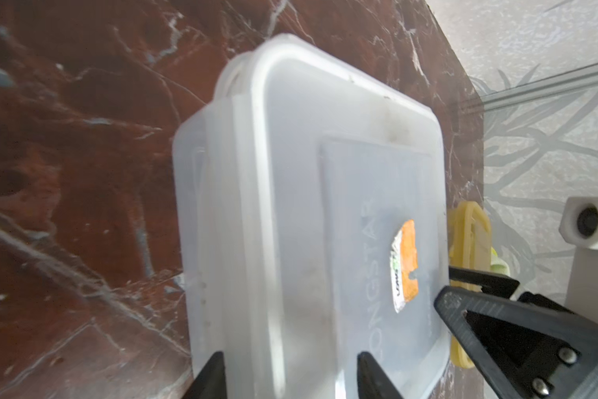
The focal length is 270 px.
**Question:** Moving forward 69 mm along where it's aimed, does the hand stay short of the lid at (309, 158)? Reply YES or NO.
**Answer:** NO

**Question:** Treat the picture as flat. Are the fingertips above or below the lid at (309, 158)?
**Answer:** below

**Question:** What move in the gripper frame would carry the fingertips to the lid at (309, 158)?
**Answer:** right 5 mm / up 63 mm / forward 29 mm

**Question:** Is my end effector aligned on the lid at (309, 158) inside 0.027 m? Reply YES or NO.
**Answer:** NO

